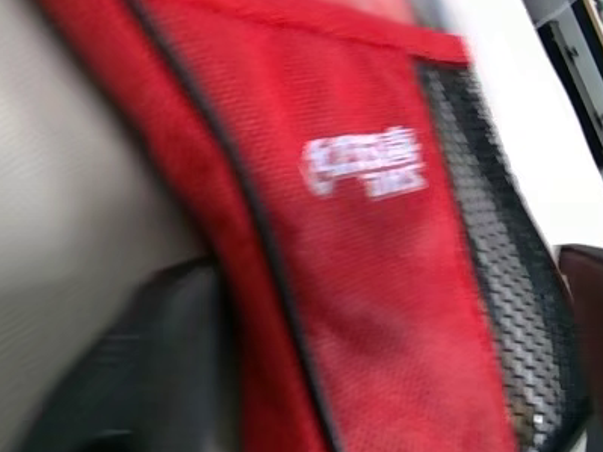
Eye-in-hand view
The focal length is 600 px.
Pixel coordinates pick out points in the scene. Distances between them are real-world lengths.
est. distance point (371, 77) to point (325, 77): 2.2 cm.
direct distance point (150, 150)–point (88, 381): 5.0 cm.
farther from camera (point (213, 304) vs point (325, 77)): Point (325, 77).
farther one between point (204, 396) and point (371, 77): Point (371, 77).
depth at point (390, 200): 13.6 cm.
